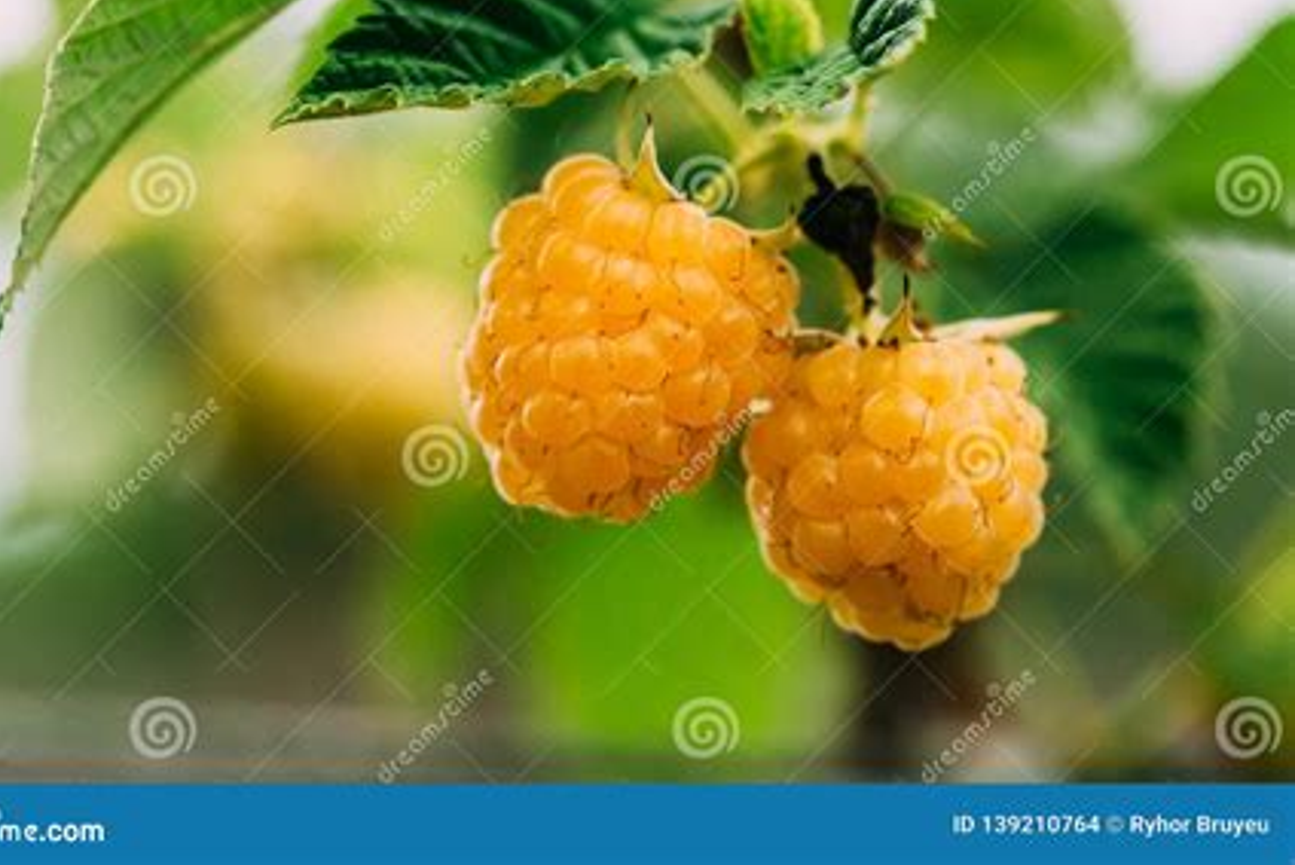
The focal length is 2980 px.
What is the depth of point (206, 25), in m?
0.192
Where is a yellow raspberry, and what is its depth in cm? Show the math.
Location: (618, 340)
Endpoints: (551, 511), (676, 197)
Apparent span = sqrt((676 - 551)**2 + (511 - 197)**2) = 338 px
Actual span ~ 2.1 cm
Depth = focal length * actual span / apparent span = 2980 * 2.1 / 338 = 18.5 cm
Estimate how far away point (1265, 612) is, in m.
0.267
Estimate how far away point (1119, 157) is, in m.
0.261
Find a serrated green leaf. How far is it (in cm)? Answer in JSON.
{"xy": [505, 32], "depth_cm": 18.9}
